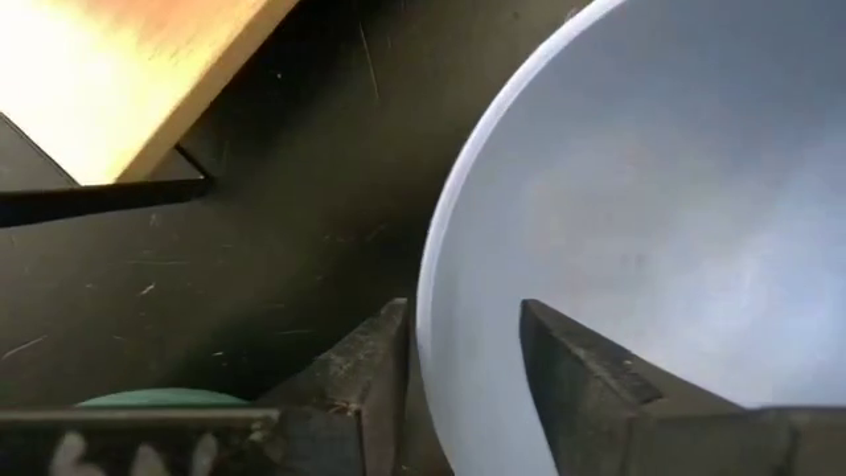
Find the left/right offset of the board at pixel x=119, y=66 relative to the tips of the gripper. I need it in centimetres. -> left by 9.1 centimetres
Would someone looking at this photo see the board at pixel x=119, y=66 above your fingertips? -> yes
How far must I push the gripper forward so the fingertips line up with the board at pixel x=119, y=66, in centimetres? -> ~2.4 centimetres
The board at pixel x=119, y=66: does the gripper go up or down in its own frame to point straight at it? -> up
